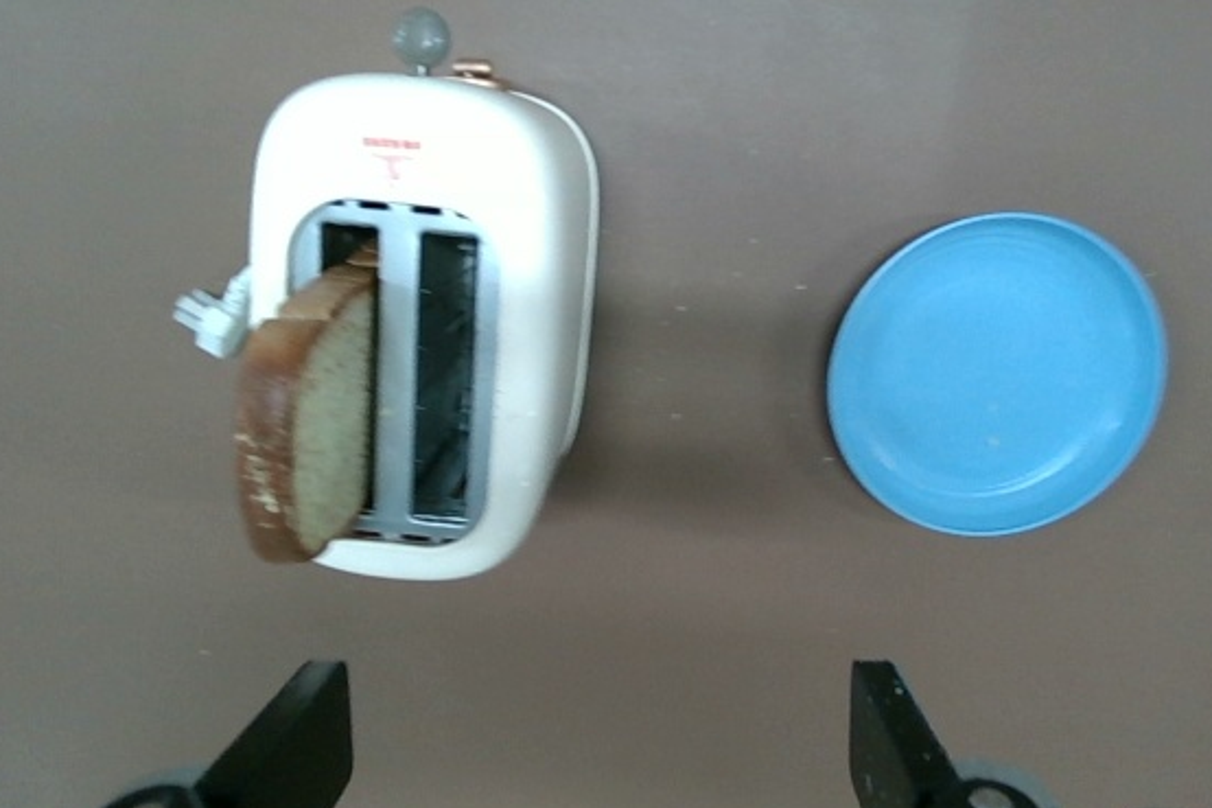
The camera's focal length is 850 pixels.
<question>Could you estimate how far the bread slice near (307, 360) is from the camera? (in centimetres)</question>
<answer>Roughly 30 centimetres.</answer>
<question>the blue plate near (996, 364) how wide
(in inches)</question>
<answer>8 inches, roughly.</answer>
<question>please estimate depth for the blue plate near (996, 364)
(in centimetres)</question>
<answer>Approximately 52 centimetres.</answer>
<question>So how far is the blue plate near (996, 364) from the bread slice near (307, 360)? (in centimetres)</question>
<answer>Around 40 centimetres.</answer>
